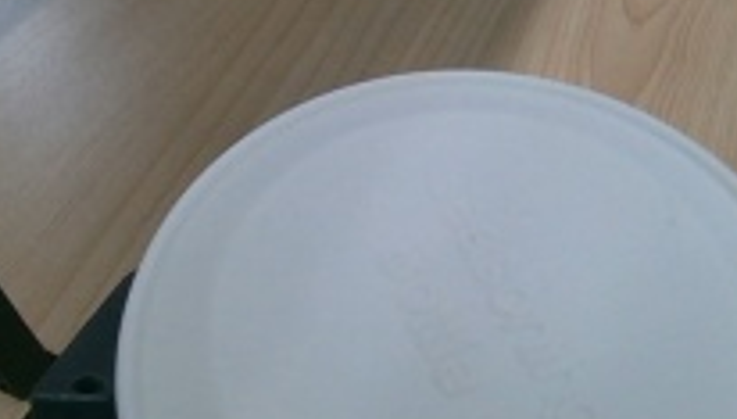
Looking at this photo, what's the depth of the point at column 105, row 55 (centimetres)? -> Roughly 40.5 cm.
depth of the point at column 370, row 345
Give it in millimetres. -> Roughly 75 mm.
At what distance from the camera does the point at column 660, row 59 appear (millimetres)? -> Roughly 398 mm.
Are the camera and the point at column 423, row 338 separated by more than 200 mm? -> No.
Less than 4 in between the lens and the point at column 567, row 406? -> Yes.
